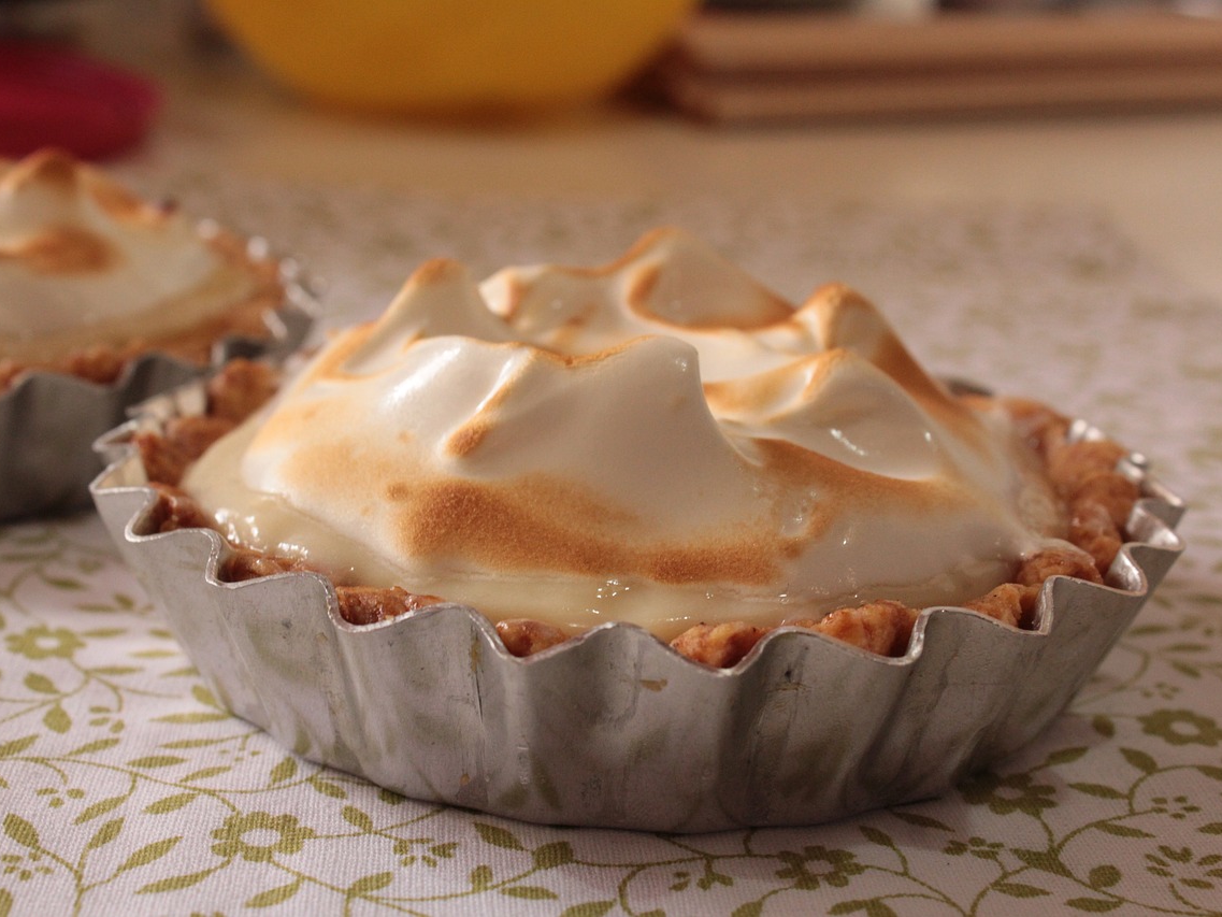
**Question:** How far away does the lemon meringue tartlet at (651,464) sit from the point where this was shot in cm?
**Answer:** Somewhere near 25.6 cm.

**Question:** Does the spot at pixel (84,698) or the aluminum tart tin at (628,685) sit farther from the camera?
**Answer:** The spot at pixel (84,698), by depth.

**Question:** What is the distance between the camera and the spot at pixel (798,787) in cm?
**Answer:** About 24.7 cm.

**Question:** depth from camera for the spot at pixel (649,692)
Report lengths in cm.
**Answer:** 23.7 cm or so.

**Question:** Distance, the aluminum tart tin at (628,685) to the lemon meringue tartlet at (651,464) in cm?
**Answer:** I'd say 3.0 cm.

**Question:** Tell me the distance from the viewpoint to the spot at pixel (669,481). Report lengths in cm.
**Answer:** Looks like 25.6 cm.

**Question:** How far is the spot at pixel (798,787) from the spot at pixel (84,698) in cm?
**Answer:** Looks like 8.9 cm.

